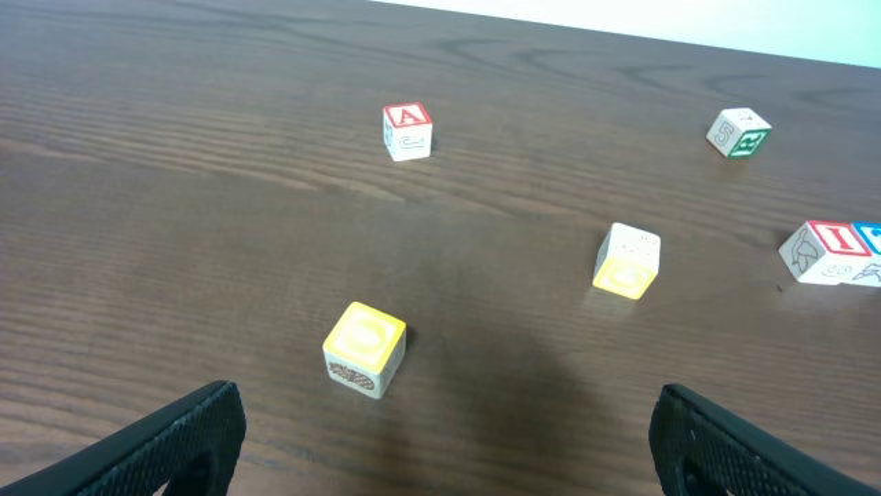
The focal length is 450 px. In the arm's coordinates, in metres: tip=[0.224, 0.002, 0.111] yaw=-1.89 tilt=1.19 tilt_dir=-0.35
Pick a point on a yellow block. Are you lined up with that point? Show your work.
Yellow block: pixel (362, 339)
Spot straight below the gripper: below the picture
Offset right in the picture ≈ -0.028 m
Offset up in the picture ≈ 0.069 m
Picture right, in the arm's axes = (cos(yaw), sin(yaw)) = (cos(-1.89), sin(-1.89)) = (-0.314, -0.949)
Picture up, in the arm's axes = (-sin(yaw), cos(yaw)) = (0.949, -0.314)
Move = offset right × picture right + offset up × picture up = -0.028 × (-0.314, -0.949) + 0.069 × (0.949, -0.314) = (0.074, 0.005) m
New position = tip + move = (0.224, 0.002) + (0.074, 0.005) = (0.298, 0.007) m
Length of the move = √(0.074² + 0.005²) = 0.074 m
Lined up (within 0.02 m)? 0.074 ≥ 0.02, so no
